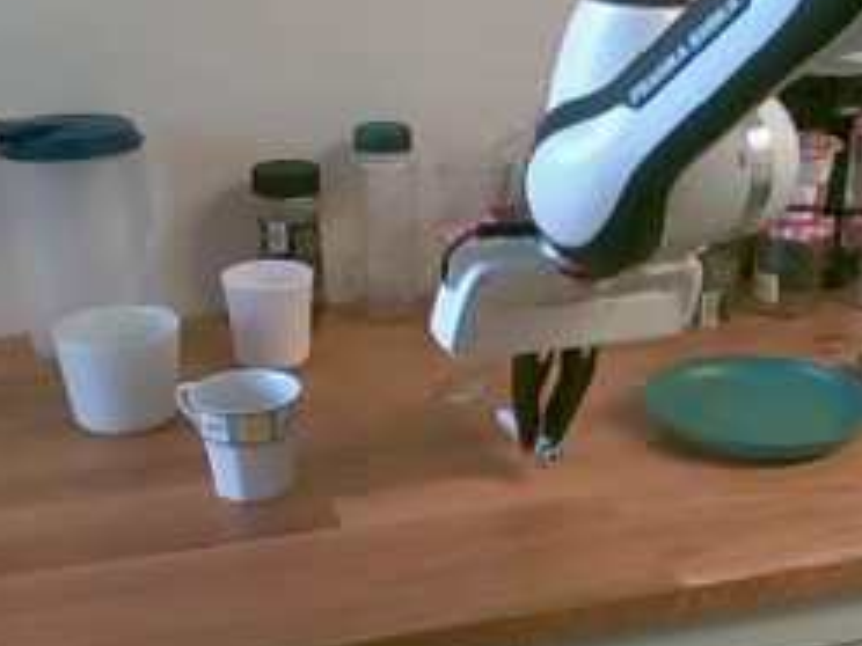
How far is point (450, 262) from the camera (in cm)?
91.9
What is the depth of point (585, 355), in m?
1.008
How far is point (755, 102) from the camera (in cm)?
69.9
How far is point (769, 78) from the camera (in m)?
0.683
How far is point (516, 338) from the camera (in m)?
0.961
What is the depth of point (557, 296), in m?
0.958
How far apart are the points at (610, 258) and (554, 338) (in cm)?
20.3
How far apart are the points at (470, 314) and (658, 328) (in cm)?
15.7
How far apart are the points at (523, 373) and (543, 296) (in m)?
0.076
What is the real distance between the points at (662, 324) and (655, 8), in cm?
25.0
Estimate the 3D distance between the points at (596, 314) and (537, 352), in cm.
5.0
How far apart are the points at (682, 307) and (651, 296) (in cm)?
3.0
